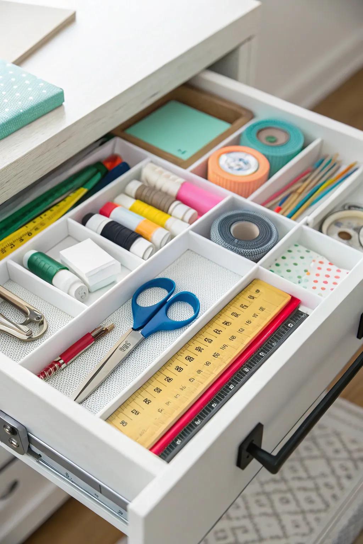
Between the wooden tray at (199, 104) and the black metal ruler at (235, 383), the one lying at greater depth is the wooden tray.
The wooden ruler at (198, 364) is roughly 5.0 centimetres across.
